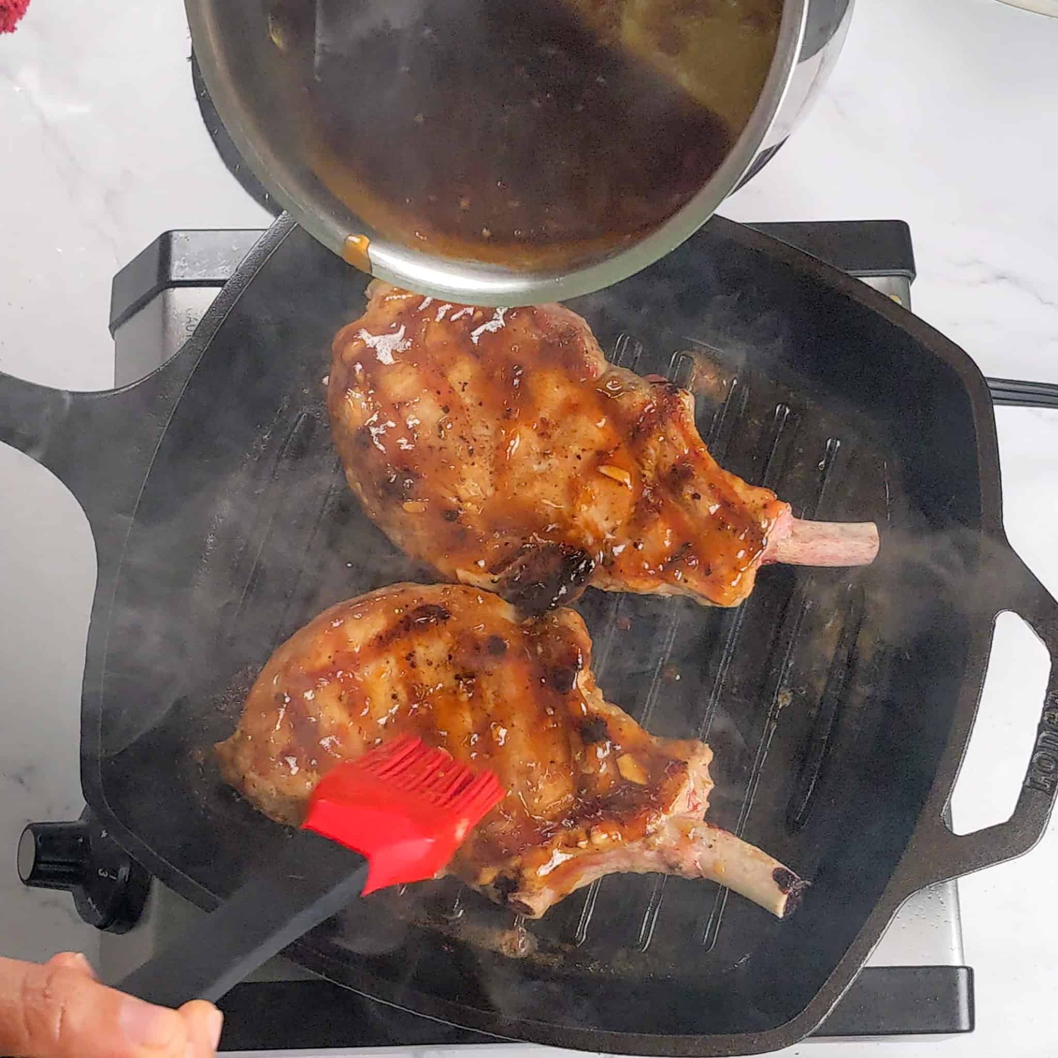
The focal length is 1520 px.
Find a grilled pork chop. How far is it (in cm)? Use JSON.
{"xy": [496, 728], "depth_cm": 47.7}
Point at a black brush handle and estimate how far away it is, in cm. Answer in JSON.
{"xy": [253, 923], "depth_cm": 39.8}
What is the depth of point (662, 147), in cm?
38.0
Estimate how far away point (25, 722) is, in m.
0.554
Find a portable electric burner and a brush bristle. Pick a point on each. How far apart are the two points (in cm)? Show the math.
Portable electric burner: at (324, 1006), depth ~ 48.0 cm
Brush bristle: at (430, 776), depth ~ 45.5 cm
Offset across the image ~ 8.4 cm
Depth offset = 48.0 - 45.5 = 2.5 cm
Straight-line distance = sqrt(offset across the image**2 + depth offset**2) = sqrt(8.4**2 + 2.5**2) = 8.8 cm
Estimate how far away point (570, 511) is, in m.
0.484
